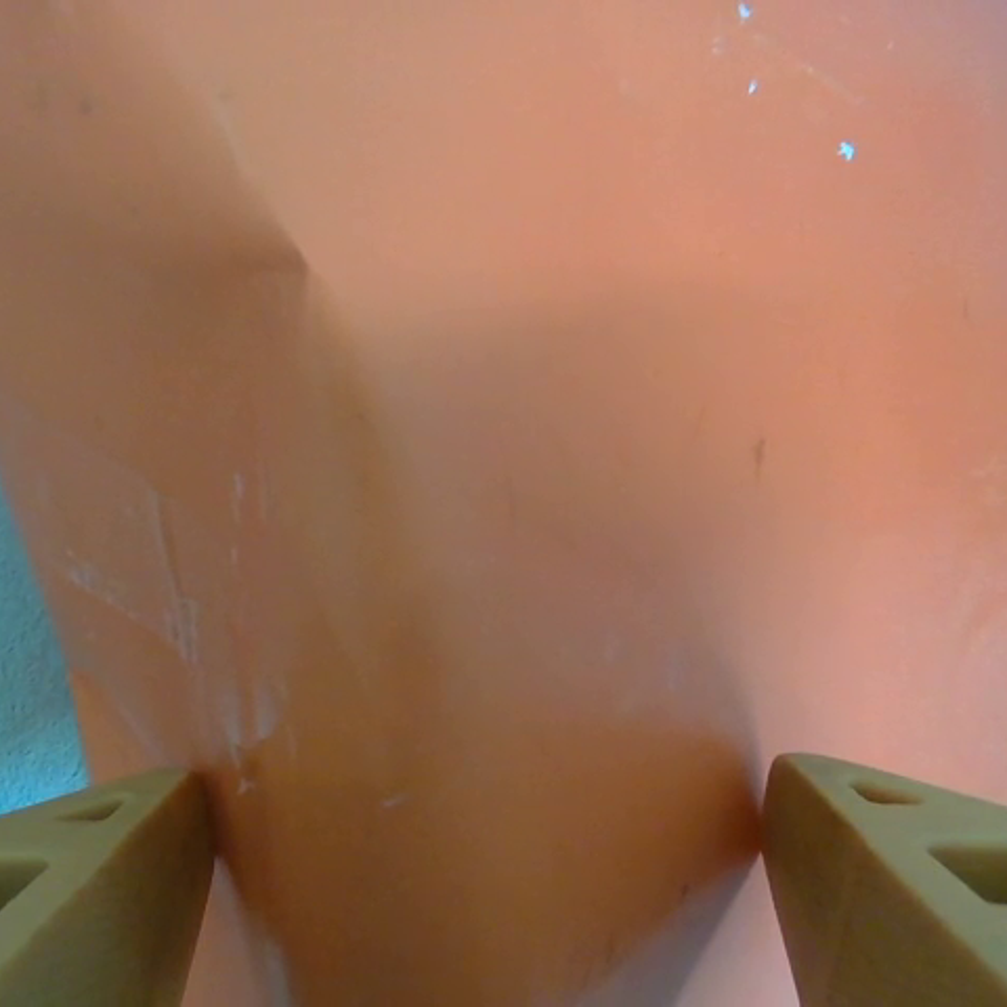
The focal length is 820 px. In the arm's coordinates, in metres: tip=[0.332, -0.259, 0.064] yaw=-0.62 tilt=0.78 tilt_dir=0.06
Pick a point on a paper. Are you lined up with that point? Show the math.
Paper: pixel (500, 523)
Where the gripper would land if lowered straight down: (478, 796)
Gap right in the picture ≈ -0.005 m (measured parallel to the ground, though from here the point appears right of the landing spot)
Gap up in the picture ≈ 0.032 m
Picture right, in the arm's axes = (cos(yaw), sin(yaw)) = (cos(-0.62), sin(-0.62)) = (0.814, -0.581)
Picture up, in the arm's axes = (-sin(yaw), cos(yaw)) = (0.581, 0.814)
Move = gap right × picture right + gap up × picture up = -0.005 × (0.814, -0.581) + 0.032 × (0.581, 0.814) = (0.015, 0.029) m
Goal = tip + move = (0.332, -0.259) + (0.015, 0.029) = (0.347, -0.230) m
Distance to move = √(0.015² + 0.029²) = 0.033 m
Lined up (within 0.02 m)? 0.033 ≥ 0.02, so no
